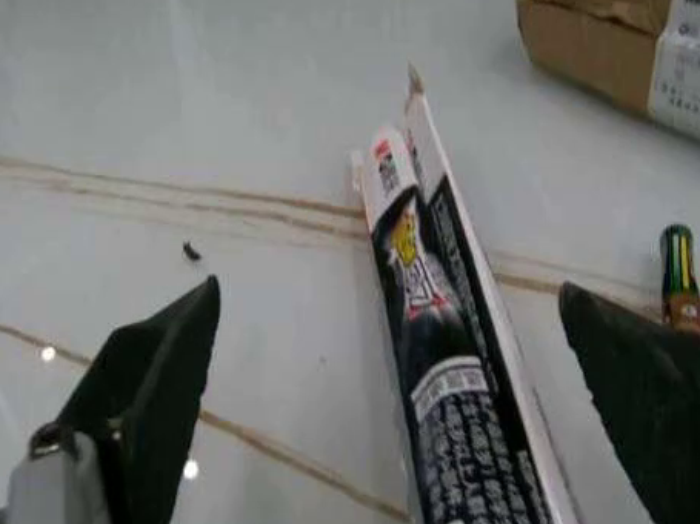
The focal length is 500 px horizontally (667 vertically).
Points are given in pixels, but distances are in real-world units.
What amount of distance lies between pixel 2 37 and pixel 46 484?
40.7 centimetres

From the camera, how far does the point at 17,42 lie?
365mm

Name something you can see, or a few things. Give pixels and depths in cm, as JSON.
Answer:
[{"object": "long black-and-white wrapper", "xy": [450, 374], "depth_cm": 11.3}]

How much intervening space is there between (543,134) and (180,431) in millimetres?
200

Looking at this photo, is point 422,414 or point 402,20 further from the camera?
point 402,20

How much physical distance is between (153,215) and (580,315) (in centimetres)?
16.8

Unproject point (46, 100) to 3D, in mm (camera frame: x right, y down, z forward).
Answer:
(-180, -72, 294)

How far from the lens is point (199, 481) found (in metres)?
0.130

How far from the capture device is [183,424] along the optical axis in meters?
0.099

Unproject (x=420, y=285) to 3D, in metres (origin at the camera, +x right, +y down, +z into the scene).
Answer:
(0.019, 0.005, 0.136)

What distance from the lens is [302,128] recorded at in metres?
0.253

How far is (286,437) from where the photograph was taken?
137mm

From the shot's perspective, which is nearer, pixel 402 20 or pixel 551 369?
pixel 551 369

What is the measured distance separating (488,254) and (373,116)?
0.329 feet

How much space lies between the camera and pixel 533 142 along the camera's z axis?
23.4 centimetres

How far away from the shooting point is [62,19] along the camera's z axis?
0.393 m

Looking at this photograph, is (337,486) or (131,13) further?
(131,13)

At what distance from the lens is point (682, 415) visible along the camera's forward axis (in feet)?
0.283
